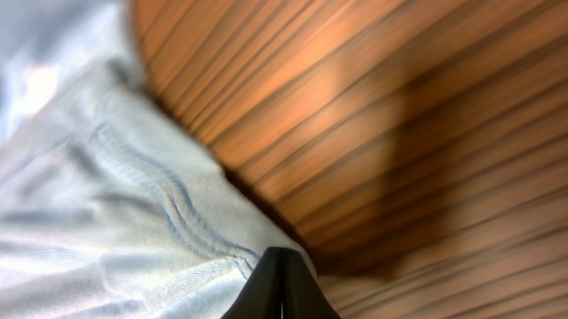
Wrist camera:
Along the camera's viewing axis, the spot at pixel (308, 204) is 0.094 m out.
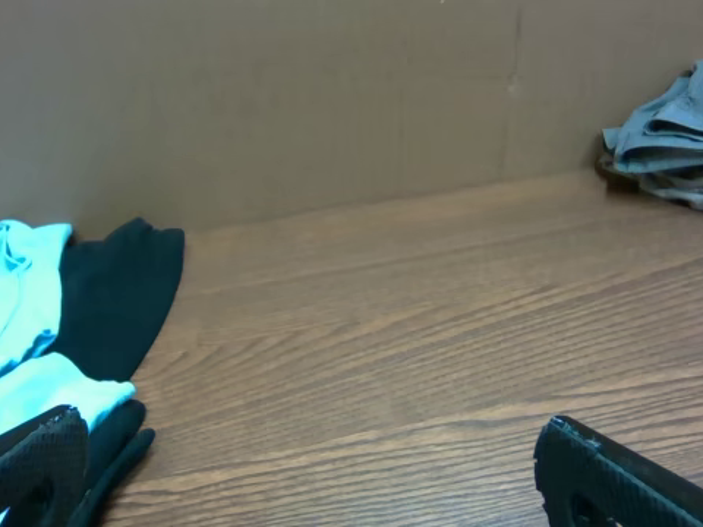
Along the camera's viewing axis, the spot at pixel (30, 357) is 0.345 m out.
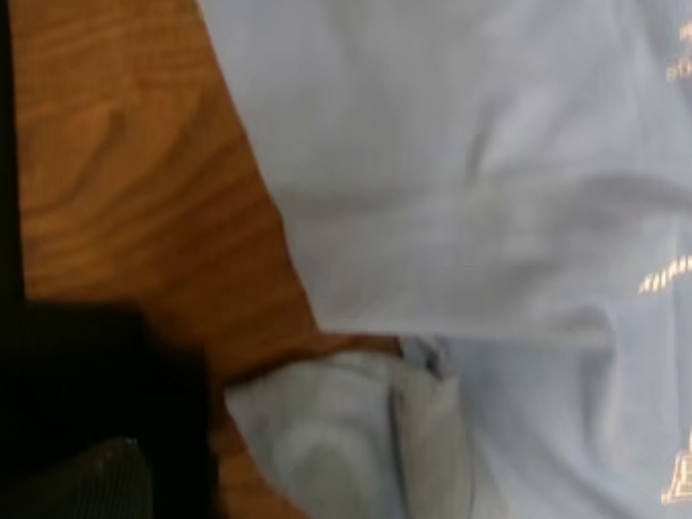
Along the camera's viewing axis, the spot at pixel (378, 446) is 0.240 m out.
